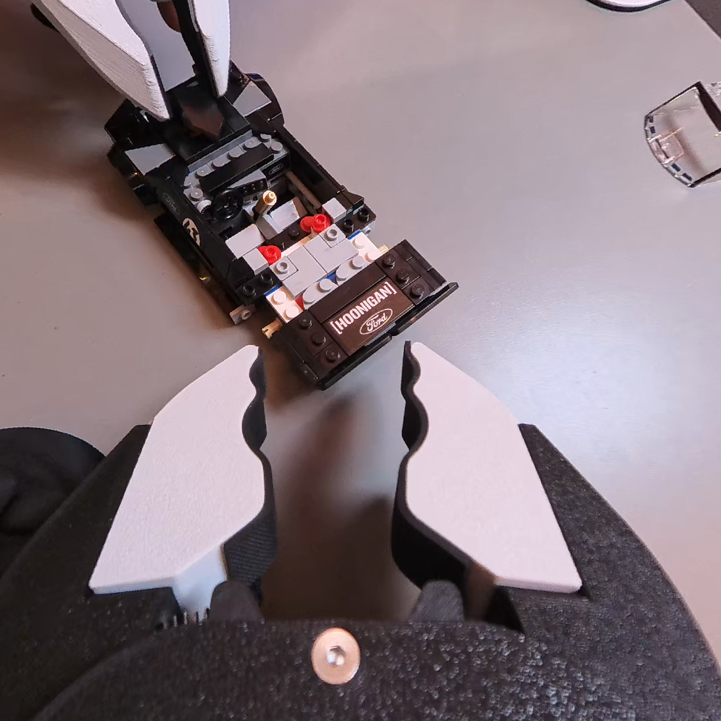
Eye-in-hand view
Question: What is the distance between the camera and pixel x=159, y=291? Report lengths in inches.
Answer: Roughly 6.9 in.

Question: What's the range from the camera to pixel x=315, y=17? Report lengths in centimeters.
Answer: I'd estimate 23.6 cm.

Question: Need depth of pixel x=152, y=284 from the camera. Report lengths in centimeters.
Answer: The camera is 17.5 cm from pixel x=152, y=284.

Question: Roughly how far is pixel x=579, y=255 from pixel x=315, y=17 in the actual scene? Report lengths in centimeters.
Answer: About 19.9 cm, straight-line.

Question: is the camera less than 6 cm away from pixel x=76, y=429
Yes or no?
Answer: No

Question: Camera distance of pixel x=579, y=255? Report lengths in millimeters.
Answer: About 196 mm.

